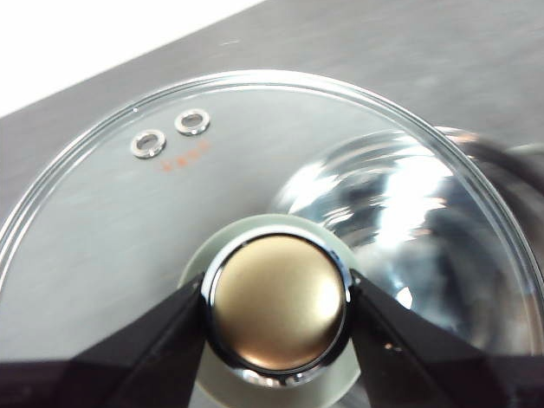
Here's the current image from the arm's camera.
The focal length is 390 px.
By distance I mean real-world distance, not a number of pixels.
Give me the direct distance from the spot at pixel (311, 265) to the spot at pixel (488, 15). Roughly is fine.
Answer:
Approximately 625 millimeters.
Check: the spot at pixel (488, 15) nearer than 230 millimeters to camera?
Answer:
Nope.
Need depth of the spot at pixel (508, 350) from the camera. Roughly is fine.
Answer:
Approximately 198 millimeters.
